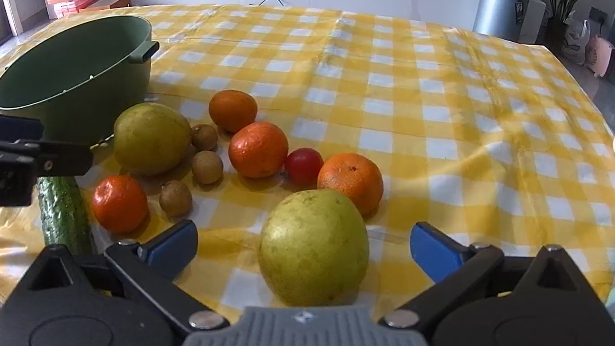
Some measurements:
Where, left or right, would the cucumber at (64, 217) be in a left-right mirrored copy of the picture? Answer: right
If someone meant to list the orange at (259, 147) and the cucumber at (64, 217) from right to left but mistakenly went left to right, which would they name first, the orange at (259, 147) or the cucumber at (64, 217)? Answer: the cucumber
